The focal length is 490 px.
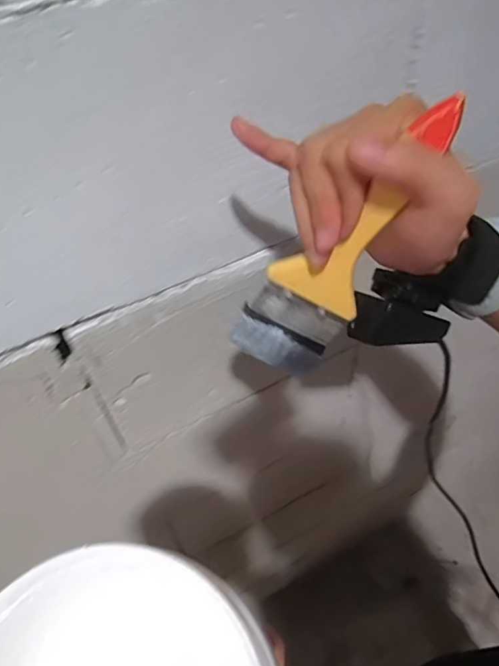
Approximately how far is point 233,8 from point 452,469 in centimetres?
145.2

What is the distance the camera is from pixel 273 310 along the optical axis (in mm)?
307

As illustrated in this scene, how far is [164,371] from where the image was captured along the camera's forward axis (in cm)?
46.4

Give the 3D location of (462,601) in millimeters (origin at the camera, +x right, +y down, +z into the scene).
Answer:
(562, 712, 1314)

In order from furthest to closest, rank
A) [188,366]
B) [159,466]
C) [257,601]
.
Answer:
[257,601]
[159,466]
[188,366]

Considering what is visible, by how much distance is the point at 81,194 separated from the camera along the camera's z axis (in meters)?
0.306

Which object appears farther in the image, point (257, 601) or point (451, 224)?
point (257, 601)

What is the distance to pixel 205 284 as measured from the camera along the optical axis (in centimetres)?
41.0

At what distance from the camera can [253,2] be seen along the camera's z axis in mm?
280

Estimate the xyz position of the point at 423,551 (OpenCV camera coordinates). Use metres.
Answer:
(0.484, 0.611, 1.388)

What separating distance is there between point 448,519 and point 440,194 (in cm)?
140.1

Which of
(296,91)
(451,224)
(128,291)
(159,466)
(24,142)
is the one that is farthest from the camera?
(159,466)

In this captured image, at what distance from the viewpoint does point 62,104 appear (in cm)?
26.4

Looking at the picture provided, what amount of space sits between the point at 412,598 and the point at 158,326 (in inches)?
50.53

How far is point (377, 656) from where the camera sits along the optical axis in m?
1.250

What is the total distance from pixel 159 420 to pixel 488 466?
48.76 inches

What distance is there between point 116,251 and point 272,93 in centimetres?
14.6

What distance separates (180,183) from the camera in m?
0.334

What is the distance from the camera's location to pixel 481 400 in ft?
4.667

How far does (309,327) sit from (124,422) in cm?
25.0

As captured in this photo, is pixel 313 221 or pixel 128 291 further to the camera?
pixel 128 291

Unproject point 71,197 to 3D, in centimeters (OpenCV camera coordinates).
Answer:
(-11.0, -8.4, 30.3)

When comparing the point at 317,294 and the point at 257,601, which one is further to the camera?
the point at 257,601
